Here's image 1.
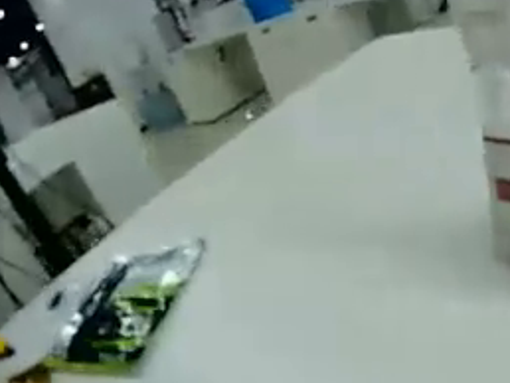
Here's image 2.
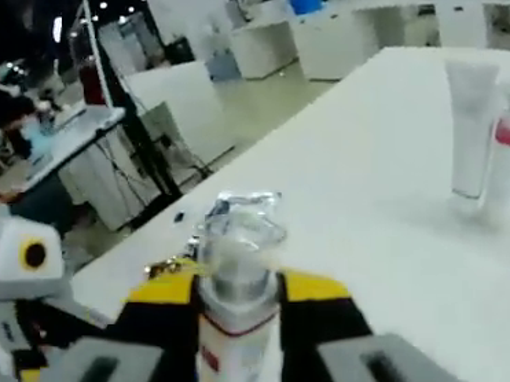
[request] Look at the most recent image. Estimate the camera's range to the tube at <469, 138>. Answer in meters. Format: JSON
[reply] {"value_m": 0.230}
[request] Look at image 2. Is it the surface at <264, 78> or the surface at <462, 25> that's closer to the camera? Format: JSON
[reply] {"value": "surface at <462, 25>"}
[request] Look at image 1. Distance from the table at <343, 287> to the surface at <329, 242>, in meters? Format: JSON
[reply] {"value_m": 0.057}
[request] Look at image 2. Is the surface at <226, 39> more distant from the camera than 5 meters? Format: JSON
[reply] {"value": false}
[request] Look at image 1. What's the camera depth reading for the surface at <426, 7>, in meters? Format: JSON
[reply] {"value_m": 4.027}
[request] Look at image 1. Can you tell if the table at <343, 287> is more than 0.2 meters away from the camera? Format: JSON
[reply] {"value": true}
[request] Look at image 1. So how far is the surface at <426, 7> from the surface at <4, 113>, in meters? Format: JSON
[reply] {"value_m": 5.103}
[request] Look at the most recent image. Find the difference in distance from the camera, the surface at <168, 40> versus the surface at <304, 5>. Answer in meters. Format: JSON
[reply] {"value_m": 1.741}
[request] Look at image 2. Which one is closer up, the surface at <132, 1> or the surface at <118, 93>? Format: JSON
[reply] {"value": "surface at <118, 93>"}
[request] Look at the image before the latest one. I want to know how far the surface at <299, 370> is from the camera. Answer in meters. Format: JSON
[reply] {"value_m": 0.217}
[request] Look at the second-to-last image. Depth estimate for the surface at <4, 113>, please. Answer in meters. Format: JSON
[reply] {"value_m": 4.437}
